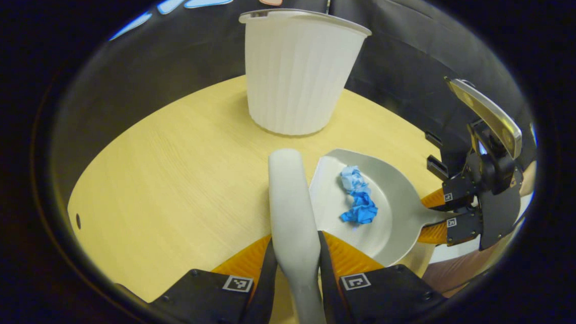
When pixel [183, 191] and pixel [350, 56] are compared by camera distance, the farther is pixel [183, 191].
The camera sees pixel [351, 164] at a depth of 279 millimetres.
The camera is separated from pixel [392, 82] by 625 millimetres.
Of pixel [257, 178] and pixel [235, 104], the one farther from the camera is pixel [235, 104].
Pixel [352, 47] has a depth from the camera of 167 millimetres.
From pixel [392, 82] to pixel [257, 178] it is 865 millimetres.
